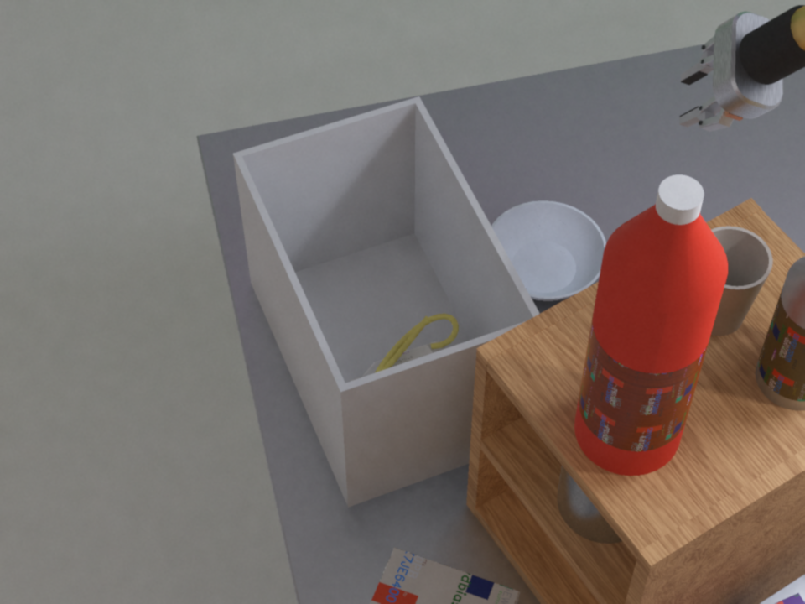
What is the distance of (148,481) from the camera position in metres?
2.325

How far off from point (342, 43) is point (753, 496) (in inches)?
68.21

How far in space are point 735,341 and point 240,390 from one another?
1194mm

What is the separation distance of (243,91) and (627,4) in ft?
2.378

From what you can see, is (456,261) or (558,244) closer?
(456,261)

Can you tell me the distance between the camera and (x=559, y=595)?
1511mm

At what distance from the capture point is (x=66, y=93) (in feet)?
9.081

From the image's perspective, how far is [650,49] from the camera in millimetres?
2825

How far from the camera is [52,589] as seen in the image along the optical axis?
7.307ft

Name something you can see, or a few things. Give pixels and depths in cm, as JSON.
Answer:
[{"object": "bowl", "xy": [551, 247], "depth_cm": 176.3}]

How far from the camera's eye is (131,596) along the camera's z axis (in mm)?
2221

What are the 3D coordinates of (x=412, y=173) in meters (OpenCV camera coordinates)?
(0.010, -0.138, 1.688)

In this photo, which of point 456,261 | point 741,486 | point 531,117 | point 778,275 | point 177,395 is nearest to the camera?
point 741,486

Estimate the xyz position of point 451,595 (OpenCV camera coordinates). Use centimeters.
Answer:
(4.7, 28.0, 150.4)

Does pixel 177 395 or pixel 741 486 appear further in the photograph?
pixel 177 395

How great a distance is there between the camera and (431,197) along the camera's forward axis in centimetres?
165.7

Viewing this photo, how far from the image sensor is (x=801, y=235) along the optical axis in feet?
5.833

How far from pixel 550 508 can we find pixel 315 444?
1.015 feet
